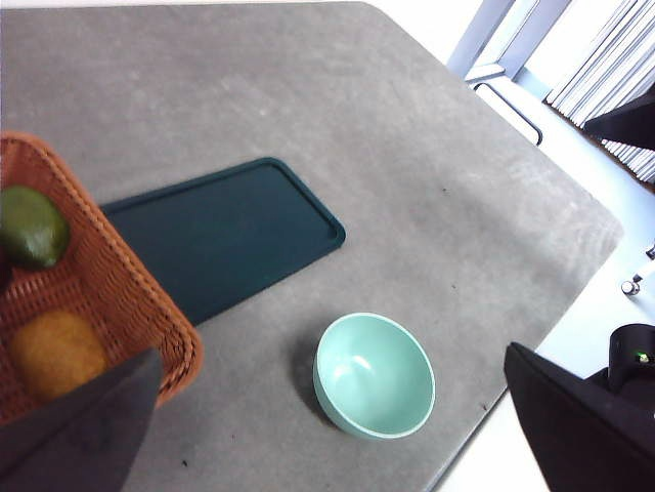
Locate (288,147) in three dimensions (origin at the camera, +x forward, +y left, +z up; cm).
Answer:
(66.7, 6.8, 14.3)

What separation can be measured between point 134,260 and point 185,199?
0.154 metres

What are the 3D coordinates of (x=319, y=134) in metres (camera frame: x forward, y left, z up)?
(0.713, 0.024, 0.172)

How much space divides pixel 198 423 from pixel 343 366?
0.489 feet

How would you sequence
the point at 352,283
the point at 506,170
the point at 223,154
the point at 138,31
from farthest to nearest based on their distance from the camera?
the point at 506,170 → the point at 138,31 → the point at 223,154 → the point at 352,283

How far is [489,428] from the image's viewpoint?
504 mm

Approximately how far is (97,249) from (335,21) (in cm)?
77.9

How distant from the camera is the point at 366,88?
33.79 inches

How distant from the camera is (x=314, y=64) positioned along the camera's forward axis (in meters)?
0.840

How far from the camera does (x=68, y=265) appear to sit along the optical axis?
0.423 meters

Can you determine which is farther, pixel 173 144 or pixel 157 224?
pixel 173 144

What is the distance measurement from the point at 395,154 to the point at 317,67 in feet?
0.755

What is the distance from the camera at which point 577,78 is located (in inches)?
120.17

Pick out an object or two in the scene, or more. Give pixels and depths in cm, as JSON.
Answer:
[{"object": "black plate", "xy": [220, 233], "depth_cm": 52.0}, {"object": "empty mint-green bowl", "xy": [373, 375], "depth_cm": 47.4}, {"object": "green fruit", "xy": [31, 227], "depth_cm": 37.8}]

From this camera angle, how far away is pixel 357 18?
103.4 centimetres

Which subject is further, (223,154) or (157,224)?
(223,154)

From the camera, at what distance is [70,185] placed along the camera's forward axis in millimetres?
417

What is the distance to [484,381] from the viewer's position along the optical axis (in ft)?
1.769
